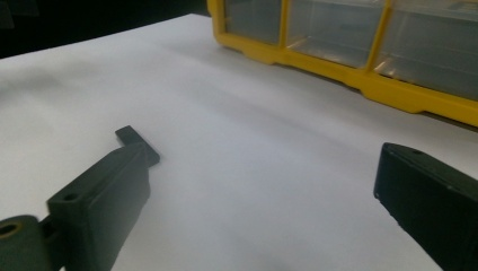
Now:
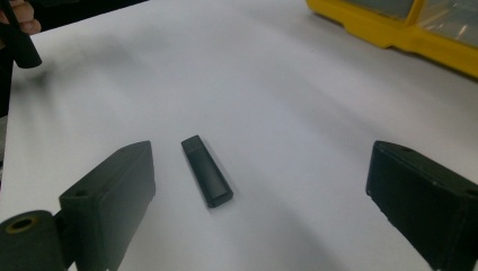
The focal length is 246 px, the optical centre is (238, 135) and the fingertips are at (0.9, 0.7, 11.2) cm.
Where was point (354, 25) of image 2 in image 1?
[249, 51]
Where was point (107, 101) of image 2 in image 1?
[39, 114]
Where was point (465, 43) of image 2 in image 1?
[313, 56]
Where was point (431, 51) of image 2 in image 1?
[297, 63]
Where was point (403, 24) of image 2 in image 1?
[277, 47]
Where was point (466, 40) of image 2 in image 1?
[313, 54]
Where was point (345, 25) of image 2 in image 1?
[244, 52]
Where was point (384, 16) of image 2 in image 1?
[267, 43]
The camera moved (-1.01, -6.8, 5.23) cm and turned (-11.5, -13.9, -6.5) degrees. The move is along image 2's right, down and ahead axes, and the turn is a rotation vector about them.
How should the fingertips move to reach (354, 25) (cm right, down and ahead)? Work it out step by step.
Same point in image 1: (249, 51)
Lens distortion: small
With the camera's turn undone = (249, 51) rotated by (11.5, 13.9, 6.5) degrees = (329, -9)
Parallax in y = -9 − 25 = -34 px
Pixels from centre = -9 − 135 = -144 px
Depth = (focal length × move down − pixels from centre × move ahead) ÷ parallax = (246 × (-6.8) − (-144) × 5.23) ÷ (-34) = (-1672.8 − (-753.12)) ÷ (-34) = -919.68 ÷ (-34) = 27.0 cm
Right of the camera ≈ 12.9 cm
Down from the camera ≈ -12.2 cm
From the fingertips = (right, down, depth) − fingertips = (12.9, -12.2, 27.0) − (0.9, 0.7, 11.2) = (12.0, -12.9, 15.8) cm
Between the fingers? no
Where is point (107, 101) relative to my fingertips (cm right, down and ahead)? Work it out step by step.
Same point in image 1: (39, 114)
Lens distortion: small
With the camera's turn undone = (39, 114) rotated by (11.5, 13.9, 6.5) degrees = (123, 52)
Parallax in y = 52 − 101 = -49 px
Pixels from centre = 52 − 135 = -83 px
Depth = (focal length × move down − pixels from centre × move ahead) ÷ parallax = (246 × (-6.8) − (-83) × 5.23) ÷ (-49) = (-1672.8 − (-434.09)) ÷ (-49) = -1238.71 ÷ (-49) = 25.3 cm
Right of the camera = (x − centre x) × depth ÷ focal length = (107 − 238) × 25.3 ÷ 246 = -13.5 cm
Down from the camera = (y − centre y) × depth ÷ focal length = (101 − 135) × 25.3 ÷ 246 = -3.5 cm
From the fingertips = (right, down, depth) − fingertips = (-13.5, -3.5, 25.3) − (0.9, 0.7, 11.2) = (-14.4, -4.2, 14.1) cm
Between the fingers? no
